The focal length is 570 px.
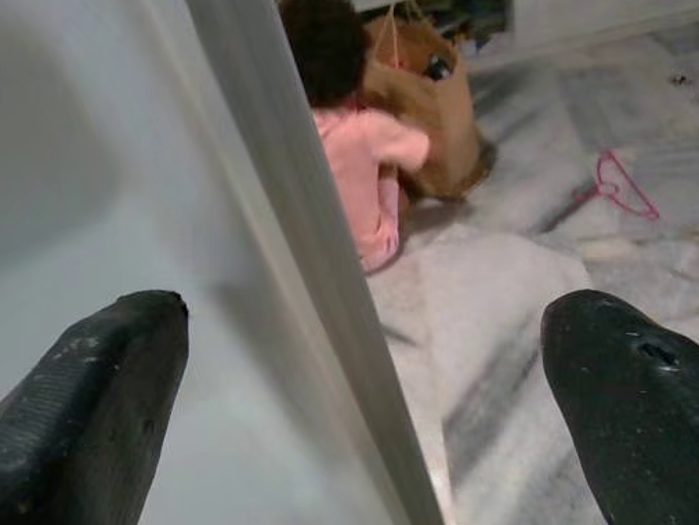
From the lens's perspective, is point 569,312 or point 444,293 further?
point 444,293

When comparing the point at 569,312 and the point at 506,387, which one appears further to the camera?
the point at 506,387

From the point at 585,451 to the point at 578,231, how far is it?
1.074 meters

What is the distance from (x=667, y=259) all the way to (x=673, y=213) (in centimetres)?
12.0

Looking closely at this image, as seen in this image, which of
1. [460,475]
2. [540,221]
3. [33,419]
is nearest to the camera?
[33,419]

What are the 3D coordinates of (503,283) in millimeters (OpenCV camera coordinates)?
(280, 40, 1034)

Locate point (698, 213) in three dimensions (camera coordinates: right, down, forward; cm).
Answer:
(63.8, -8.9, 105.0)

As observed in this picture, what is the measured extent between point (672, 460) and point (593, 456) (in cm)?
2.0

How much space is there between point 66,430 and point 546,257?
3.517 feet

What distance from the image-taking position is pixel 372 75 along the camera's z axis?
44.12 inches

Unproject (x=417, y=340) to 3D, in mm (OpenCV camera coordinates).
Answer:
(120, 138, 990)

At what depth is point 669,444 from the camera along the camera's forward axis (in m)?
0.067

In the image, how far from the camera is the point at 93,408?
0.206 ft

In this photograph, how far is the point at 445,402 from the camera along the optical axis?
2.950 feet

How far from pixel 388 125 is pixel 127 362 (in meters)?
0.957

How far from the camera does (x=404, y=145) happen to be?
3.297 ft

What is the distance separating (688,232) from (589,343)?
3.599 ft

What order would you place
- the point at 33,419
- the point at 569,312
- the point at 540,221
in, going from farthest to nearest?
the point at 540,221, the point at 569,312, the point at 33,419

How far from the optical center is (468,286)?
1.048 meters

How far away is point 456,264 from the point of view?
1.092 m

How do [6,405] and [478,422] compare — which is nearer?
[6,405]

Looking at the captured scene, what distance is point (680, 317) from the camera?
0.912 meters

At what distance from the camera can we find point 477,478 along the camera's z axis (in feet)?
2.657
